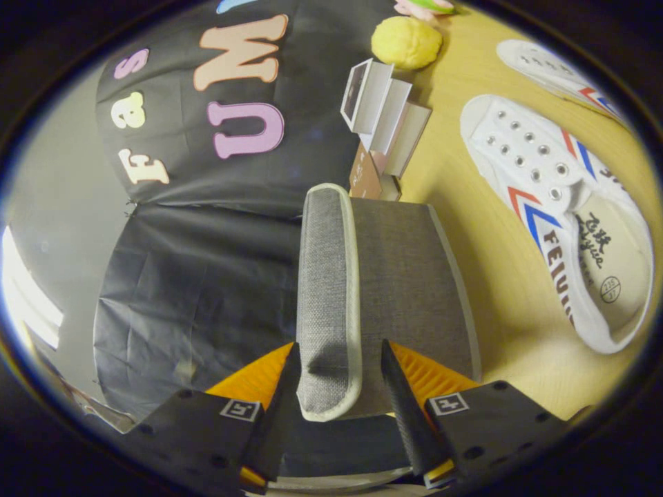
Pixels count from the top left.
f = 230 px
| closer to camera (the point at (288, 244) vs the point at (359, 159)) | The point at (359, 159). |
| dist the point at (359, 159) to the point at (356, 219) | 41.5 cm. |
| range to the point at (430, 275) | 22.2 cm. |
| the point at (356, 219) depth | 24.9 cm. |
